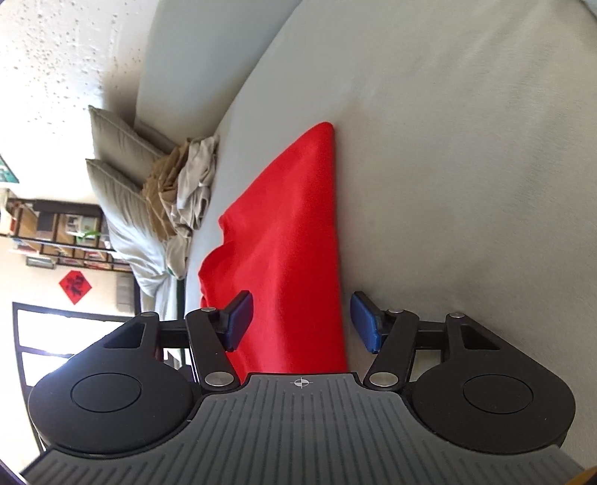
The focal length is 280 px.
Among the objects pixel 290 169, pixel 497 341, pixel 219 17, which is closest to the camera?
pixel 497 341

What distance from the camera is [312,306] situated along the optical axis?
15.3cm

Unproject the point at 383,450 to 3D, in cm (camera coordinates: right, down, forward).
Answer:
(1.4, 3.8, 3.7)

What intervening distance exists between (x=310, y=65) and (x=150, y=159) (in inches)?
26.90

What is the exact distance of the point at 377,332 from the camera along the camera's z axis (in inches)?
3.63

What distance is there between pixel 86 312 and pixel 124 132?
2.94 metres

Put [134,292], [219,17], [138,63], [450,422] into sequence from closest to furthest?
[450,422] < [219,17] < [138,63] < [134,292]

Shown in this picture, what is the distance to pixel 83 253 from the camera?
6.789 feet

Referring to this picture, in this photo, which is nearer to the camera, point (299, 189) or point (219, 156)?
point (299, 189)

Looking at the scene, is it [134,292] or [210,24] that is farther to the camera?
[134,292]

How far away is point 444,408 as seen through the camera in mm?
45

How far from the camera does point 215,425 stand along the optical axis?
0.04 metres

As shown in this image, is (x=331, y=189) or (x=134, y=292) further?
(x=134, y=292)

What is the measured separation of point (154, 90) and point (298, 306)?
2.281 ft

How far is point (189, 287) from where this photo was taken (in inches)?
22.66

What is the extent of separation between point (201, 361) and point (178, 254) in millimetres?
677

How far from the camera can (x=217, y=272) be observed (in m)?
0.28

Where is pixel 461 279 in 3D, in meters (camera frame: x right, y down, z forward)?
(0.066, 0.018, 0.102)

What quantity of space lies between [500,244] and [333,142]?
140 mm

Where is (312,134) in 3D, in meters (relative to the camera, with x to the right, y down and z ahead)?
(0.005, -0.079, 0.204)

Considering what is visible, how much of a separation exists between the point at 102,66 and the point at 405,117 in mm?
876

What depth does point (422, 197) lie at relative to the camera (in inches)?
5.01

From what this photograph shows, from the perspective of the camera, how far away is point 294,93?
269mm
